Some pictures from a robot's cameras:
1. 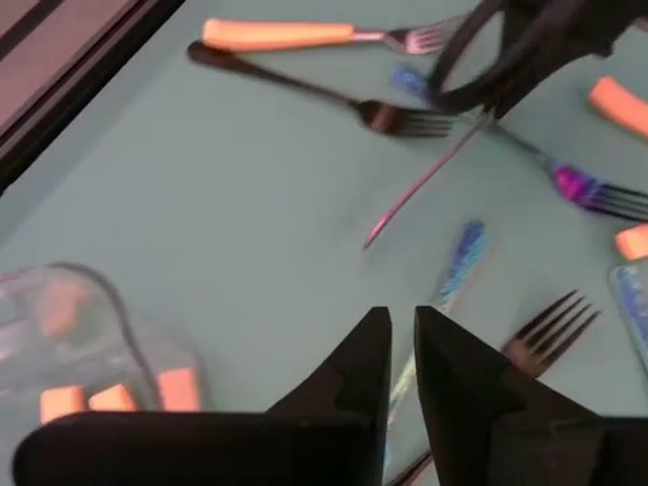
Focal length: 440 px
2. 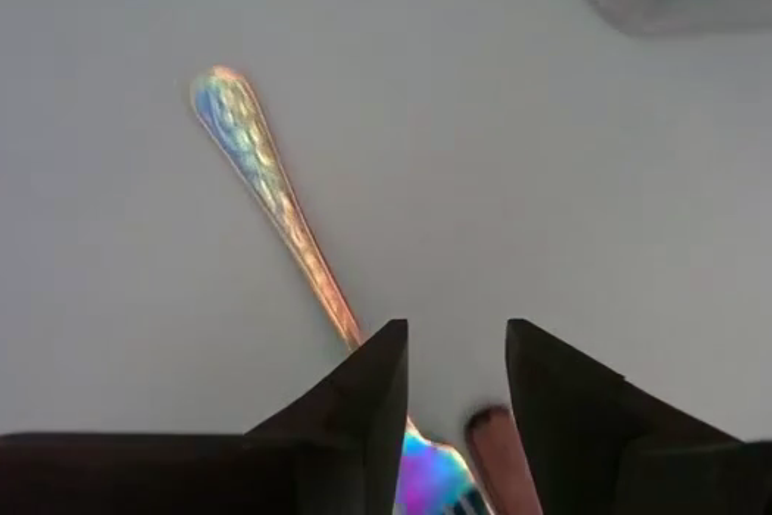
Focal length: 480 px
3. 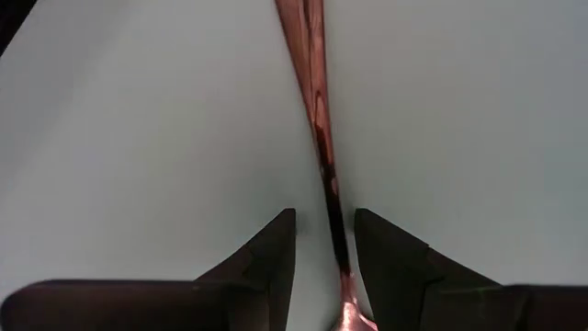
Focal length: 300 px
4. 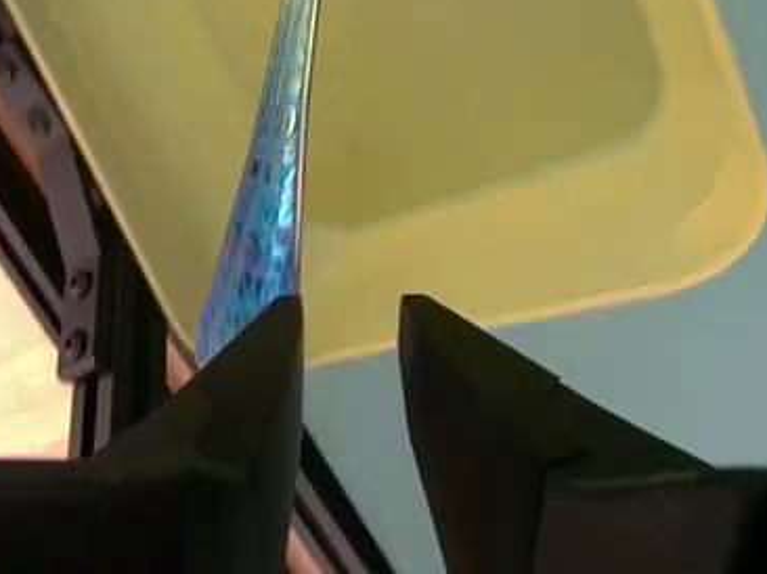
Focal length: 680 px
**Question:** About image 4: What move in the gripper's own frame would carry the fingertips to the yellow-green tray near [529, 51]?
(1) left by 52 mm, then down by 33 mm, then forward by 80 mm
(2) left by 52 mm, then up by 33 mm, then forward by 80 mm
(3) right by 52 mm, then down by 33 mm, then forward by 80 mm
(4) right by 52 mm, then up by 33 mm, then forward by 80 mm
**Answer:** (4) right by 52 mm, then up by 33 mm, then forward by 80 mm

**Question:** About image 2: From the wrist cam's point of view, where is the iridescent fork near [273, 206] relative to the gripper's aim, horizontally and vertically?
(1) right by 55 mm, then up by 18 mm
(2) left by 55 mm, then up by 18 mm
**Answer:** (2) left by 55 mm, then up by 18 mm

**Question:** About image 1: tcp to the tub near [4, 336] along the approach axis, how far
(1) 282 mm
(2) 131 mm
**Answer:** (2) 131 mm

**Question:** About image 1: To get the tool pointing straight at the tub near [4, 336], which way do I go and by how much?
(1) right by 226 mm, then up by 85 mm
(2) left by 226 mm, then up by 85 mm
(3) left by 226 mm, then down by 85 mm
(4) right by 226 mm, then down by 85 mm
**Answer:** (3) left by 226 mm, then down by 85 mm

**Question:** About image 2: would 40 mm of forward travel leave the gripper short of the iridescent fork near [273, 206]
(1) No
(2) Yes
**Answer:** (2) Yes

